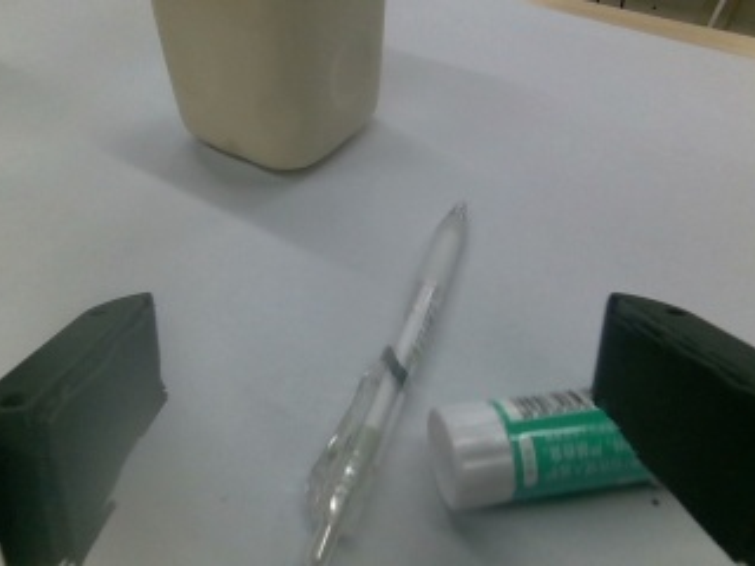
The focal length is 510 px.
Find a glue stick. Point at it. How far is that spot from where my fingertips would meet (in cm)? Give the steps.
Where the fingertips would meet: pixel (372, 312), depth: about 11.2 cm
Glue stick: pixel (522, 449), depth: about 12.1 cm
Ahead = object depth - fingertip depth = 12.1 - 11.2 = 0.9 cm
Right of the fingertips: about 3.7 cm
Down from the fingertips: about 3.3 cm
Distance = sqrt(ahead^2 + right^2 + down^2) = sqrt(0.9^2 + 3.7^2 + 3.3^2) = 5.0 cm
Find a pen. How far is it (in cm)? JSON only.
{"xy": [345, 465], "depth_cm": 13.9}
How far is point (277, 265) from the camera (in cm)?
19.7
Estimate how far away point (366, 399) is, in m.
0.152
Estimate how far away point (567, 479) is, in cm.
12.4
